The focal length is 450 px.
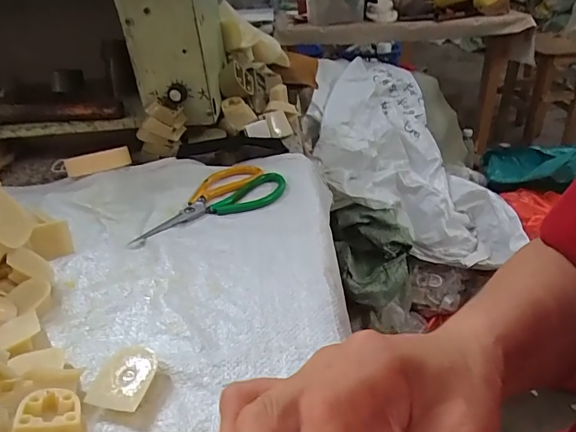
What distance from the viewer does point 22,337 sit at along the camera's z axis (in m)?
0.354

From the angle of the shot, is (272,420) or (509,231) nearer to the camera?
(272,420)

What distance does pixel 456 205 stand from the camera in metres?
1.211

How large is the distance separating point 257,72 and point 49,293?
528 millimetres

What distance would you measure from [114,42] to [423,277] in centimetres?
90.0

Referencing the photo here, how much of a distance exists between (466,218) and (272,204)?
82.5 cm

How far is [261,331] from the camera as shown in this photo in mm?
356

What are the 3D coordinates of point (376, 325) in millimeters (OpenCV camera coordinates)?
(212, 263, 1072)

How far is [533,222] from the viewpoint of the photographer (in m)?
1.134

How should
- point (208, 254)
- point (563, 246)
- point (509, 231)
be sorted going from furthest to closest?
point (509, 231) → point (208, 254) → point (563, 246)

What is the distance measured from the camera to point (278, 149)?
25.55 inches

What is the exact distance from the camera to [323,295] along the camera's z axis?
0.393 metres

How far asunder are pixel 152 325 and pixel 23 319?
0.342ft

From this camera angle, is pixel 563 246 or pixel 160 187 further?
pixel 160 187

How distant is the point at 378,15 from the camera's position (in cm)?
164.7

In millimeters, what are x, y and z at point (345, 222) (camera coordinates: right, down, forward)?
(134, 16, 1034)

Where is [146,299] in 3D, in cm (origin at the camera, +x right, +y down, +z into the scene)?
(-12.3, 7.3, 38.9)

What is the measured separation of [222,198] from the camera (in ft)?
1.760

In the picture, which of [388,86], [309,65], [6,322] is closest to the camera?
[6,322]

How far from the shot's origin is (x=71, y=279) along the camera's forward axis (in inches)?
16.82

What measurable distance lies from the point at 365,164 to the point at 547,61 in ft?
6.259

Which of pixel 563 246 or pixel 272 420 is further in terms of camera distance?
pixel 563 246

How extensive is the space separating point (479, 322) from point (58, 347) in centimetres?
31.0
